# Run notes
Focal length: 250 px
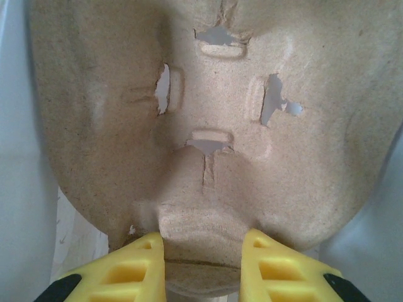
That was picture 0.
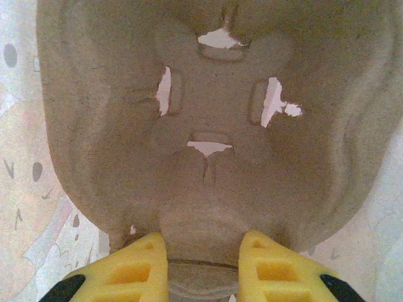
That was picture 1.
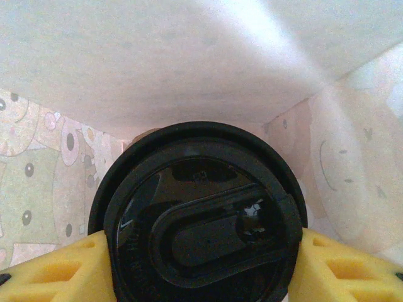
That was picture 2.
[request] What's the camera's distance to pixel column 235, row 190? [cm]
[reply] 8.6 centimeters
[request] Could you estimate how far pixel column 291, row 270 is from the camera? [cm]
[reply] 8.5 centimeters
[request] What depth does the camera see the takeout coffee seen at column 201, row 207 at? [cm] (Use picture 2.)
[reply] 8.4 centimeters
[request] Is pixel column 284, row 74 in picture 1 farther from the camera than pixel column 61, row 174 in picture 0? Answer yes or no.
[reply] yes
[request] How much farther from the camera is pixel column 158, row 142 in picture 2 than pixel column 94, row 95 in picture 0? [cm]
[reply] 2.2 centimeters
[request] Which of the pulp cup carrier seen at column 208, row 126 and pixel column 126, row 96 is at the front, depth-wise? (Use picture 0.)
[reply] pixel column 126, row 96
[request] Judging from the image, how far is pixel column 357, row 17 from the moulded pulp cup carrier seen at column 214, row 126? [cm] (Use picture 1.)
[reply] 6.3 centimeters
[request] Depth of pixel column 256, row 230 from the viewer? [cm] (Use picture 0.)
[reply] 8.6 centimeters
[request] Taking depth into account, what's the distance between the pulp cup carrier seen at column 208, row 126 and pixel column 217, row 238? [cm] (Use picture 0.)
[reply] 4.5 centimeters
